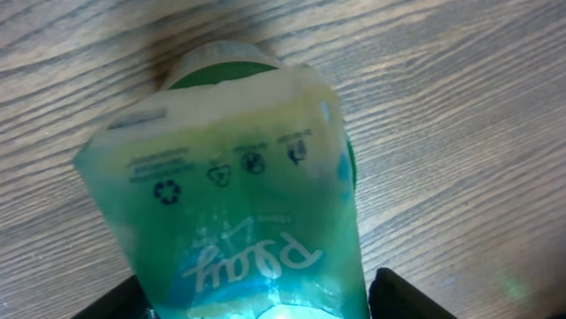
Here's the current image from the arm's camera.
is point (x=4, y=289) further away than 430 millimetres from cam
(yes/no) No
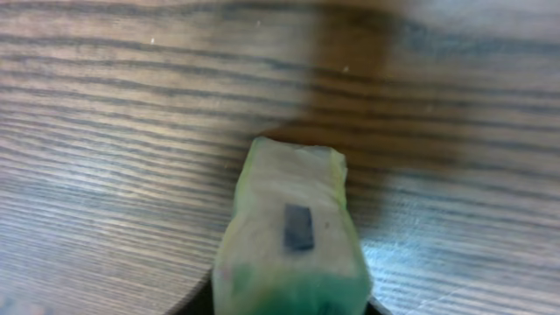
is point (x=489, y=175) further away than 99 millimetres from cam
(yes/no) No
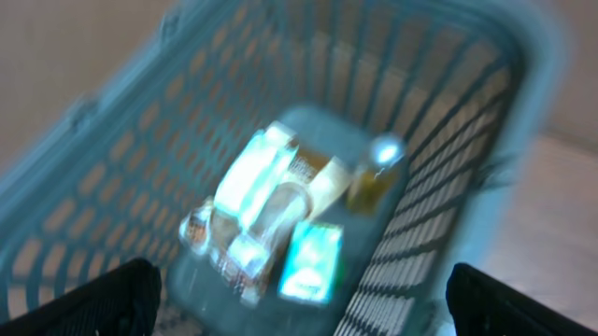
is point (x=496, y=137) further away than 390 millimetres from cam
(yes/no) No
